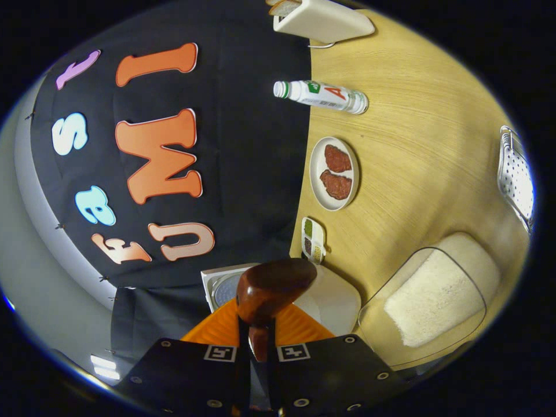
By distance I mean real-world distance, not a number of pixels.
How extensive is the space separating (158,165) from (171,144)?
10.4 cm

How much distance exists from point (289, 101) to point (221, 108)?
0.237m

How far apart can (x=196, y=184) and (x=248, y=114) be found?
1.149ft

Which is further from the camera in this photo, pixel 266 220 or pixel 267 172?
pixel 266 220

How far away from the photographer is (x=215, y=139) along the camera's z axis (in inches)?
22.50

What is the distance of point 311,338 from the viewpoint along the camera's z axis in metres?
0.076

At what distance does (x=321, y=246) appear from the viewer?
61.0 centimetres

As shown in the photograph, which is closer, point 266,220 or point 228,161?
point 228,161

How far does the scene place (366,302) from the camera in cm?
38.0

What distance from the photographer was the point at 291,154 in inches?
27.13

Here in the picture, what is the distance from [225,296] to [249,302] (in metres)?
0.525

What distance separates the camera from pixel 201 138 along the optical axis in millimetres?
554

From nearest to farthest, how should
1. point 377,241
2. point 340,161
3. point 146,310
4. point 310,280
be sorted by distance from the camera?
point 310,280 < point 377,241 < point 340,161 < point 146,310

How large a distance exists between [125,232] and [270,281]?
2.947 feet

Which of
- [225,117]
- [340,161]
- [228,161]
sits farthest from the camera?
[228,161]

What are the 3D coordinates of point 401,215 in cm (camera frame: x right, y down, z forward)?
(23.6, 1.4, 29.5)

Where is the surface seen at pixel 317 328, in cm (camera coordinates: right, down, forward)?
(2.6, 8.0, 8.7)

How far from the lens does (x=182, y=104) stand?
0.454 meters

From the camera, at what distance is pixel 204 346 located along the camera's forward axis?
58mm

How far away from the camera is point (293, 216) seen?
87.4cm

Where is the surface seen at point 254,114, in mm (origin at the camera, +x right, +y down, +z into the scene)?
(-70, -361, 553)

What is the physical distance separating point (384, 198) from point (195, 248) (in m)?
0.790
